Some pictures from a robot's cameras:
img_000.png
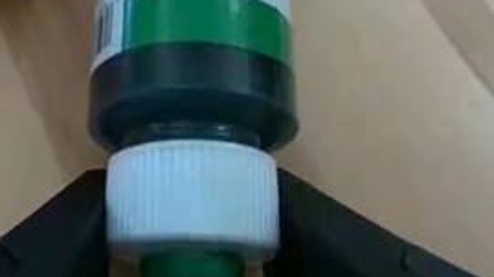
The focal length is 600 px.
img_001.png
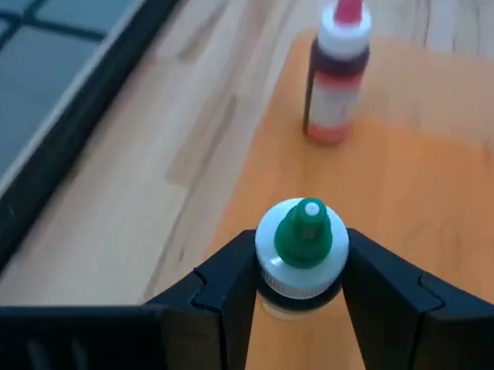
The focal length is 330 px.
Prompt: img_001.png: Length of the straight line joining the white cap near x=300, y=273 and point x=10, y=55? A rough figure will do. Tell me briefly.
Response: Close to 195 cm.

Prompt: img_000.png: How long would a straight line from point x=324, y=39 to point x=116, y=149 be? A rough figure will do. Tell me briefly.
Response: About 6 cm apart.

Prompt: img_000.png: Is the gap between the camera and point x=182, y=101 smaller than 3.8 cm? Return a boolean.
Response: False

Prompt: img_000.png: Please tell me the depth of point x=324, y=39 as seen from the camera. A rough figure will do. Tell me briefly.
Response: It's 14 cm away.

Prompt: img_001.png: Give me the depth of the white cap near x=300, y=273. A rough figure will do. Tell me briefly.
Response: Roughly 9 cm from the viewpoint.

